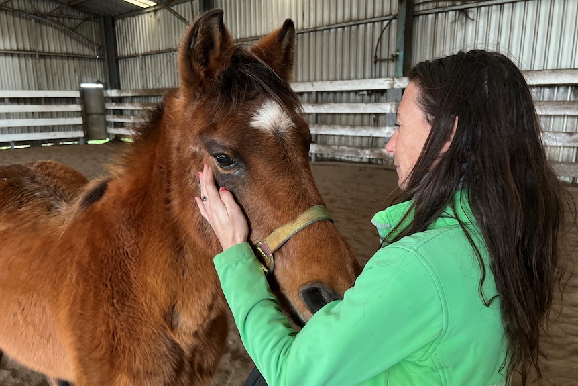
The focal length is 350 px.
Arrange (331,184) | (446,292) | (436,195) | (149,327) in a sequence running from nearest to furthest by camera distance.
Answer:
(446,292) < (436,195) < (149,327) < (331,184)

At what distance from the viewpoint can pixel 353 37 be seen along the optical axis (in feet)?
31.7

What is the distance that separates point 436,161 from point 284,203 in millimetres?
487

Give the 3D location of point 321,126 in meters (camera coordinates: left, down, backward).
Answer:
(-0.91, -1.86, -9.95)

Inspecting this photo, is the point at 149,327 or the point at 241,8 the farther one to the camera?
the point at 241,8

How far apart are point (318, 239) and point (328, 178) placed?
22.1ft

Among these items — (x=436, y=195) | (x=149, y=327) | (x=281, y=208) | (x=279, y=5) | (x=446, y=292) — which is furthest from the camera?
(x=279, y=5)

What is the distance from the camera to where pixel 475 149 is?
2.96 feet

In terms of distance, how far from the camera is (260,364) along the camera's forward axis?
0.90m

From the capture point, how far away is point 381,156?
353 inches

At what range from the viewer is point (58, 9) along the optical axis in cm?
1416

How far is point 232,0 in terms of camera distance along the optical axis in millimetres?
11641

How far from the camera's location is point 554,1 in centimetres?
705

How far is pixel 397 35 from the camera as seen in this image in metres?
8.73

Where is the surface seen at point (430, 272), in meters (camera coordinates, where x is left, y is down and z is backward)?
(-0.31, 0.17, -0.77)

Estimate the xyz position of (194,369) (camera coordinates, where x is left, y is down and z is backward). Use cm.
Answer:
(41, 77, -155)

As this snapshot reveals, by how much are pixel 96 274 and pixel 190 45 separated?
994 millimetres

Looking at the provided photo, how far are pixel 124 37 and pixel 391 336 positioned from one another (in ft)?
57.5

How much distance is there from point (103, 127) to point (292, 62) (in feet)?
53.0

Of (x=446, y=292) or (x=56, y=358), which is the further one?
(x=56, y=358)

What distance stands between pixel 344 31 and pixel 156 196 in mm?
9602

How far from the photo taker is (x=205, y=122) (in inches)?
52.5
